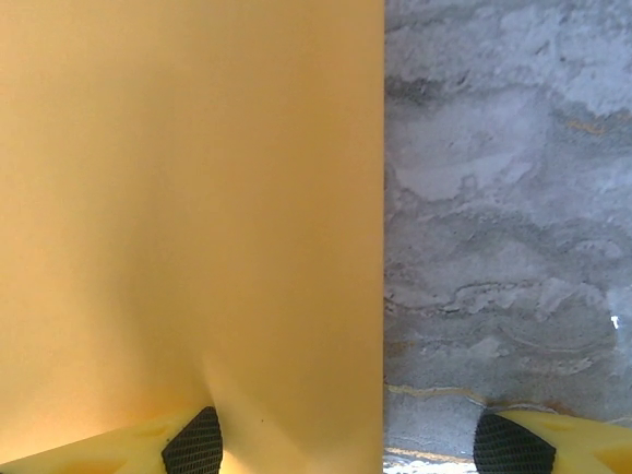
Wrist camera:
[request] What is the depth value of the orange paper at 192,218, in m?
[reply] 0.074 m
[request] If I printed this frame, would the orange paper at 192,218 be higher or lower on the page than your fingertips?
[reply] higher
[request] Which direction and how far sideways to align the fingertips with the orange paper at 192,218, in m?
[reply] 0.028 m left
